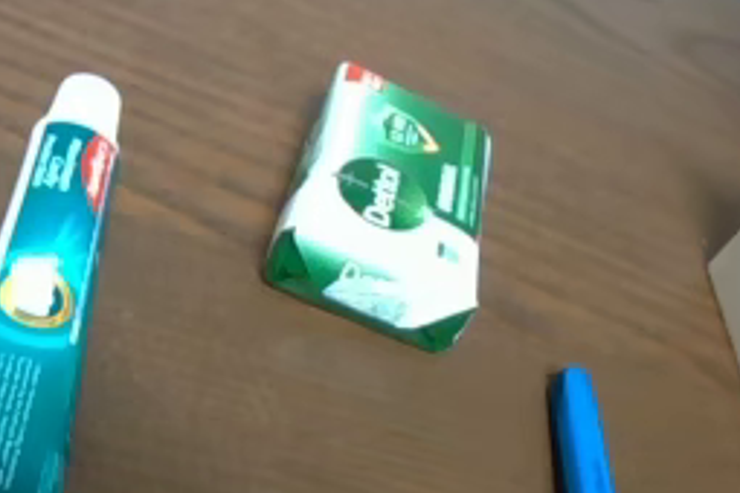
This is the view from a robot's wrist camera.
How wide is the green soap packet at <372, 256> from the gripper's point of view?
5.5cm

